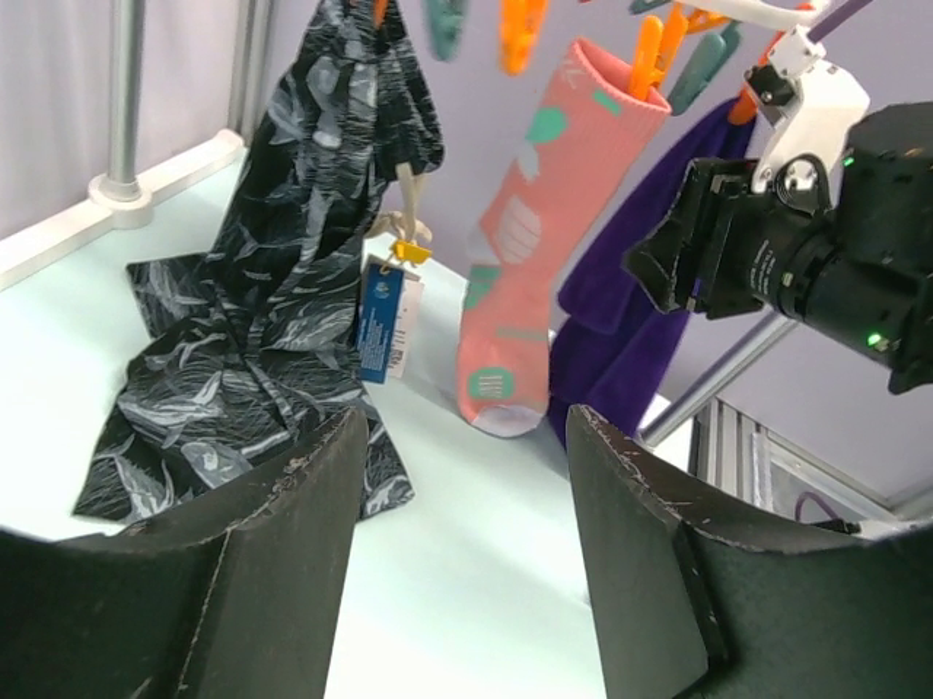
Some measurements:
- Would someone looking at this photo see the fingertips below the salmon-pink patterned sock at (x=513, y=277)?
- Yes.
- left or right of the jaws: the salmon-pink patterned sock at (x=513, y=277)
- The salmon-pink patterned sock at (x=513, y=277)? right.
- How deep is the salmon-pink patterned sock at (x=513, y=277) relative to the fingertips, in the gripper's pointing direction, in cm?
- 26.5 cm more.
